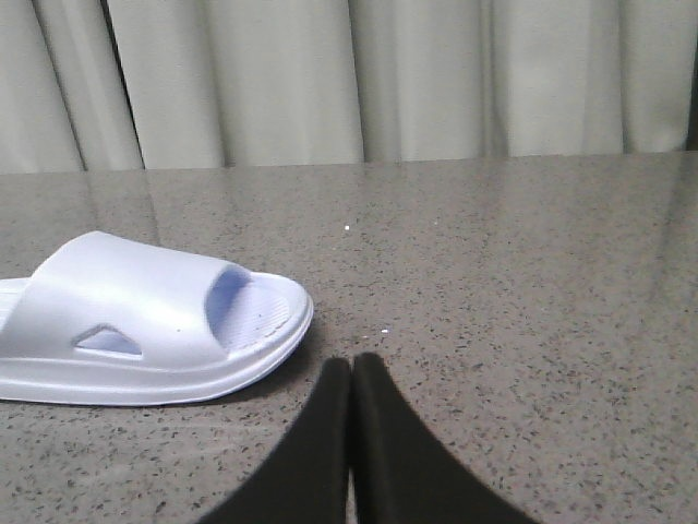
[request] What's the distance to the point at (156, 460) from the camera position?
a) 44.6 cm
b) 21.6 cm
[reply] b
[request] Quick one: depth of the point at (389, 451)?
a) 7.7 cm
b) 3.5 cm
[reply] a
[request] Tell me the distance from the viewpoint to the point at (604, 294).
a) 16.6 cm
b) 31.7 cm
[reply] b
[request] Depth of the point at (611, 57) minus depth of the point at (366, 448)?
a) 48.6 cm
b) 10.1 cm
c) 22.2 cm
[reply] a
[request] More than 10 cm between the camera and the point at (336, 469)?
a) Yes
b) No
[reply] b
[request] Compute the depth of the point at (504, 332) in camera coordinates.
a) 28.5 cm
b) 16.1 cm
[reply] a
